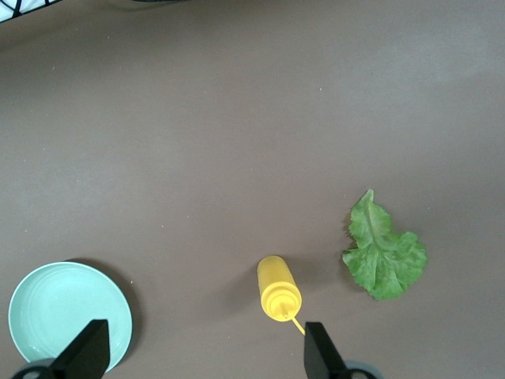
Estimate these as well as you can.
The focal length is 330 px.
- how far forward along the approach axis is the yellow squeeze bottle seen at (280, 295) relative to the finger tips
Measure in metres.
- 0.210 metres or so.
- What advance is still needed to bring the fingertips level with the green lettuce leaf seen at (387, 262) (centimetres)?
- Around 33.8 centimetres forward.
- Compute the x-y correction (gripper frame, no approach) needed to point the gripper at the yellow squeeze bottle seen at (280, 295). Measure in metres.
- Move 0.068 metres right and 0.064 metres down.
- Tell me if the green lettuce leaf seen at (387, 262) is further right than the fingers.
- yes
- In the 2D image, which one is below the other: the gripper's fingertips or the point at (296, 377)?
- In the 2D image, the point at (296, 377) is below the gripper's fingertips.
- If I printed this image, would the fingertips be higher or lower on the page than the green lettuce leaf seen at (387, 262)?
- In the image, the fingertips appear lower than the green lettuce leaf seen at (387, 262).
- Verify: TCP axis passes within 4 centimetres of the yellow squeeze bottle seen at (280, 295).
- no
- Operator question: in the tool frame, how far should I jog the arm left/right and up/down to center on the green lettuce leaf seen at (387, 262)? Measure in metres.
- It's 0.253 metres right and 0.063 metres down.
